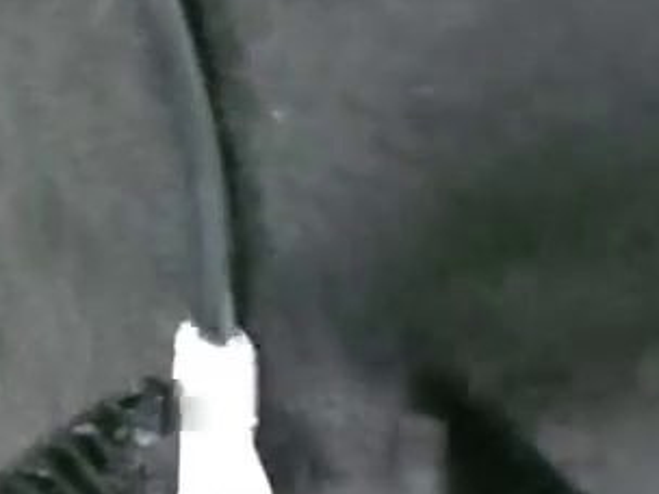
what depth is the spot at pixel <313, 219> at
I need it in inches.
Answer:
4.3 in
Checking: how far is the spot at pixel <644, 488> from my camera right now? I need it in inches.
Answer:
5.3 in
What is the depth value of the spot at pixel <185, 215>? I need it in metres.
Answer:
0.110 m
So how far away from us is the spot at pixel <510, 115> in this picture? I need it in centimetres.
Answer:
9.9 cm
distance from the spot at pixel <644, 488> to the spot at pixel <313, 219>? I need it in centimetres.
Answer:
6.2 cm
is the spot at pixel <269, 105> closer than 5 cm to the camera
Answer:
no
